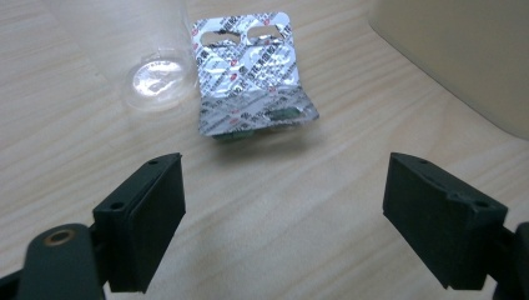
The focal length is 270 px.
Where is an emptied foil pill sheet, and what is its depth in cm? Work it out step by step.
Pixel: (256, 99)
Endpoints: (199, 79), (295, 66)
Apparent span = √((295 − 199)² + (79 − 66)²) = 97 px
Physical span ≈ 5.6 cm
Depth = focal length × physical span ÷ apparent span = 270 × 5.6 ÷ 97 = 15.6 cm
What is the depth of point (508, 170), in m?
0.13
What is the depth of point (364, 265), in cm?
11.2
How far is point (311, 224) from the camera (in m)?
0.12
